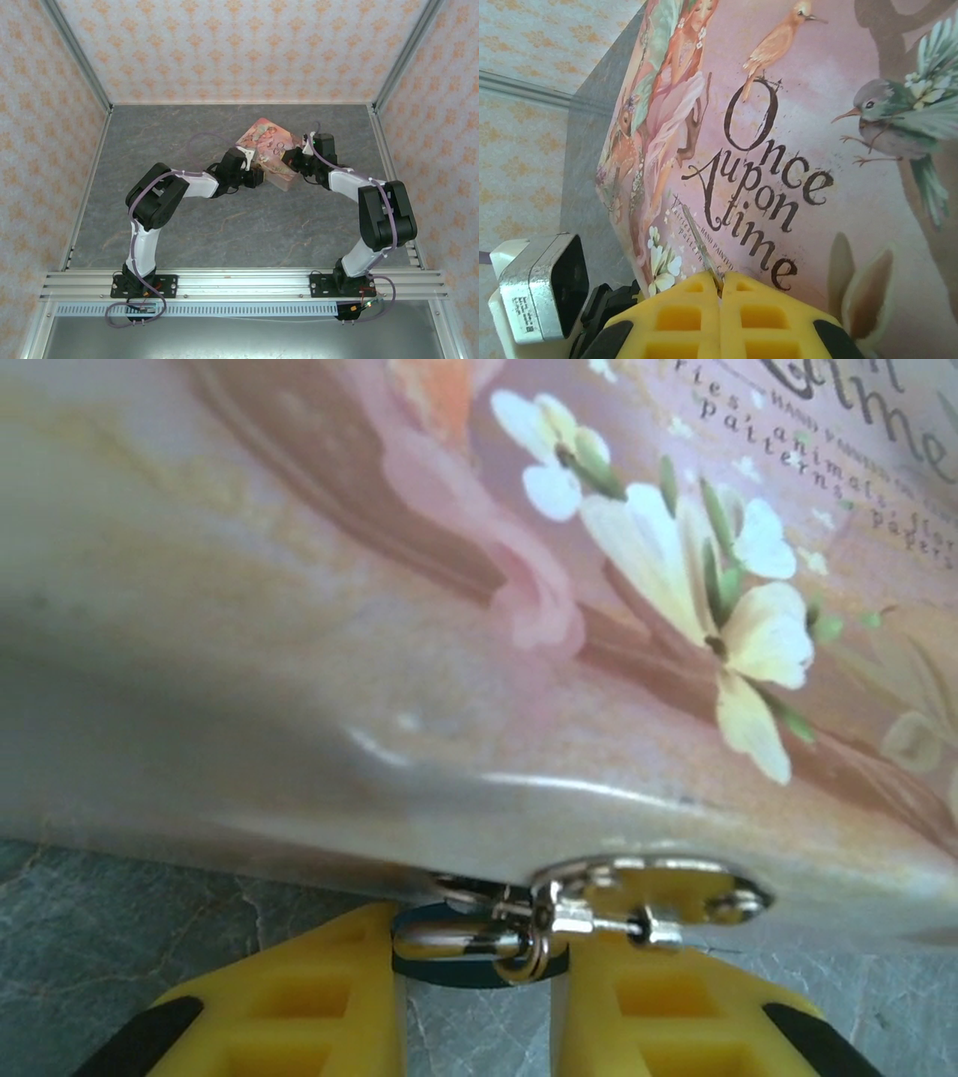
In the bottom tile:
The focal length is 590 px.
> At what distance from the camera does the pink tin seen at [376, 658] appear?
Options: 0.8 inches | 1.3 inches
1.3 inches
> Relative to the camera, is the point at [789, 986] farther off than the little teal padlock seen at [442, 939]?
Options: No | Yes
Yes
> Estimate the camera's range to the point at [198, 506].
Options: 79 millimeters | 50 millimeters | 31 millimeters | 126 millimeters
31 millimeters
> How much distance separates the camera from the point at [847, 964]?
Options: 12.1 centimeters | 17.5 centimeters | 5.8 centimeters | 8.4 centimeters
17.5 centimeters
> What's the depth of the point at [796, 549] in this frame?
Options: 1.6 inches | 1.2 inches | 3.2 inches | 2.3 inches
2.3 inches
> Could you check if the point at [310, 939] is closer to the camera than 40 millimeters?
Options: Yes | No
No
